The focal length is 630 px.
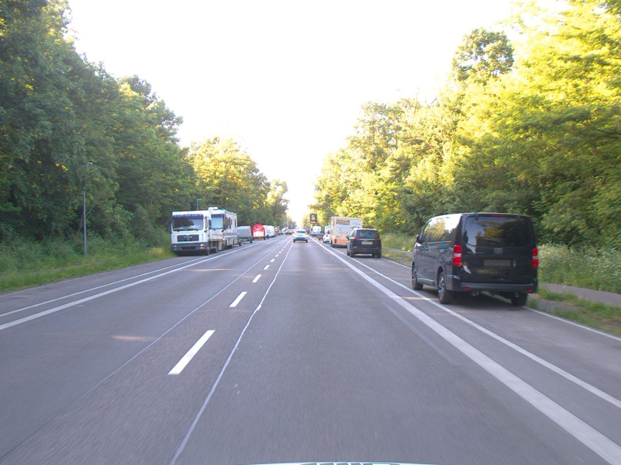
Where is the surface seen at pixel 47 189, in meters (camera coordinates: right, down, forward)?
(-13.95, -2.20, 33.55)

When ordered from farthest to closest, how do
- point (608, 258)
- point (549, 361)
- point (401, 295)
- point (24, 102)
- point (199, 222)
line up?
point (199, 222)
point (24, 102)
point (608, 258)
point (401, 295)
point (549, 361)

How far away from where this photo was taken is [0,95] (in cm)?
2783

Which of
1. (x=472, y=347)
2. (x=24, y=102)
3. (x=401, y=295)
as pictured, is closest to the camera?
(x=472, y=347)

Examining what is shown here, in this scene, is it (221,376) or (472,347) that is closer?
(221,376)

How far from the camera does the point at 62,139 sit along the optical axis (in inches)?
1342

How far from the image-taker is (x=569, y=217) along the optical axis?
23.8m

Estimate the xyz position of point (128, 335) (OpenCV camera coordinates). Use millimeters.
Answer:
(-2671, 1446, 9283)

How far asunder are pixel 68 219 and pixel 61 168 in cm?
836

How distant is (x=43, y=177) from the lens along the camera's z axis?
3439cm

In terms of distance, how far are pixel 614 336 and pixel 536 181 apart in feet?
70.0

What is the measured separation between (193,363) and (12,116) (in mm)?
21075

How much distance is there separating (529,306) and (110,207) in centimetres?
3806

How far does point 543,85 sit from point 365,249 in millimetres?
15377

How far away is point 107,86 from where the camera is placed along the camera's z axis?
40.6 meters

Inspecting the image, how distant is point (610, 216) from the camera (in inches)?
766

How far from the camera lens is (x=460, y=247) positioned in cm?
1288

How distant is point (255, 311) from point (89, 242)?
103 feet

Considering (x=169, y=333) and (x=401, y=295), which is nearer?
(x=169, y=333)

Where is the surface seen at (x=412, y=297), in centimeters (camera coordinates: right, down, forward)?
(241, 146, 1477)

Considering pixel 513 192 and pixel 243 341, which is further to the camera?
pixel 513 192

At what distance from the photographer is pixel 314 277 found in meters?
20.2

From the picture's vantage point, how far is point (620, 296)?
1602 cm
